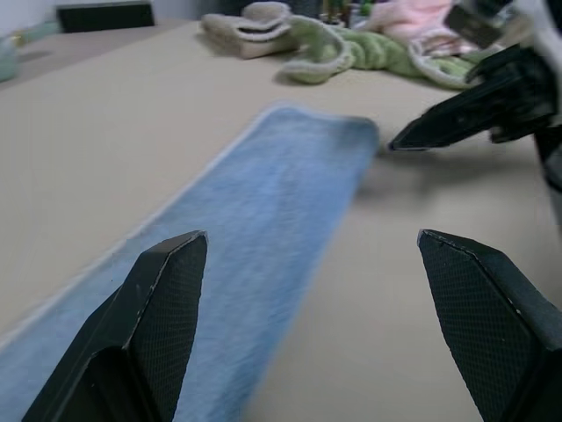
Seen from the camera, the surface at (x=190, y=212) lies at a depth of 22.9 cm.
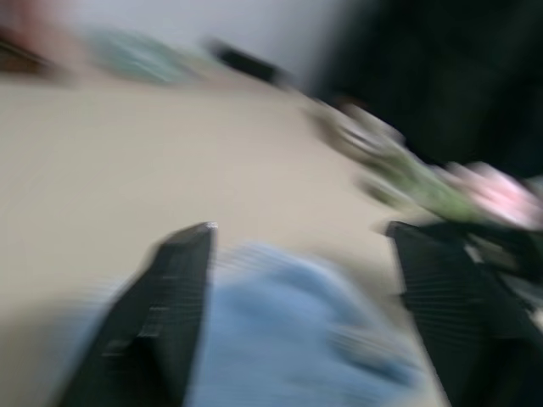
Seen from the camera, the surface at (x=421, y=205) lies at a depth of 54.0 cm.
